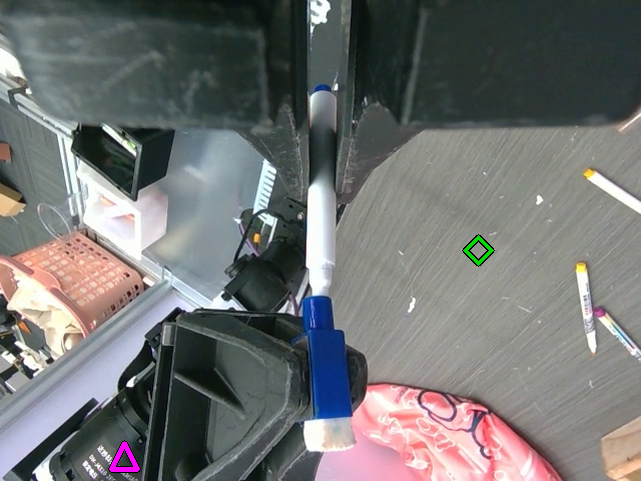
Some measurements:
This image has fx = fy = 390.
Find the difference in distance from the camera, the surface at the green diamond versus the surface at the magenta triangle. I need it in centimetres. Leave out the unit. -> 26.7
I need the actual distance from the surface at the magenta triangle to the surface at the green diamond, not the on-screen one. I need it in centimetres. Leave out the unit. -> 41.9
